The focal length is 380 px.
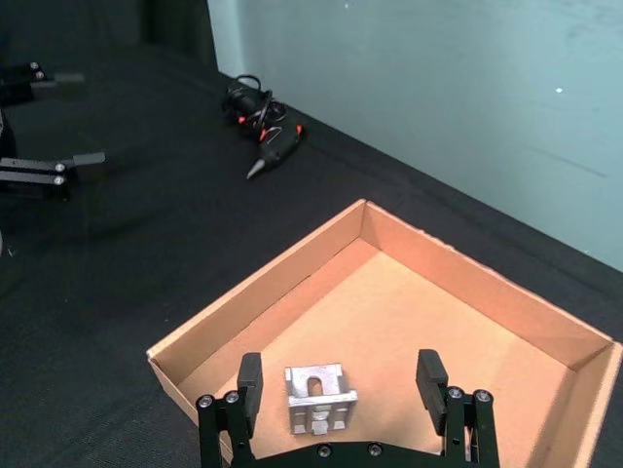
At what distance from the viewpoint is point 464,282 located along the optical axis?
0.288 meters

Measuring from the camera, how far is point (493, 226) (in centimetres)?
36.8

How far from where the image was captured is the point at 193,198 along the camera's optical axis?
36.9 cm

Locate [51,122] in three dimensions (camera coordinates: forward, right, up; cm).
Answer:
(45.5, -31.1, 13.5)

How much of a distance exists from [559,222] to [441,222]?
14.79 inches

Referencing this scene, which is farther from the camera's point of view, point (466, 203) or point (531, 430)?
point (466, 203)

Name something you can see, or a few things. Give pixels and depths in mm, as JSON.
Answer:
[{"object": "silver angle iron", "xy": [319, 398], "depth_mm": 192}, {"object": "tan cardboard box", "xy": [439, 322], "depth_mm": 282}]

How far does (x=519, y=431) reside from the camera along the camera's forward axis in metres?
0.228

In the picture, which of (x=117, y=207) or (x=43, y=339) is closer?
(x=43, y=339)

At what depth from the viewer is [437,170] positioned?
2.417 feet

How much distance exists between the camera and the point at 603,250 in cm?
59.0

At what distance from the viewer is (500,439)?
0.224 m

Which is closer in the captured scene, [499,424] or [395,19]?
[499,424]

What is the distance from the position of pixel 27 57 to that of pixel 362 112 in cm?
60.9

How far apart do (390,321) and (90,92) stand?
0.507m

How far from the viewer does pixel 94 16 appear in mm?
668

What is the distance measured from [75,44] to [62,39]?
19 millimetres

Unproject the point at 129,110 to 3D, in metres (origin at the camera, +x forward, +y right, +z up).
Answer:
(0.489, -0.232, 0.159)
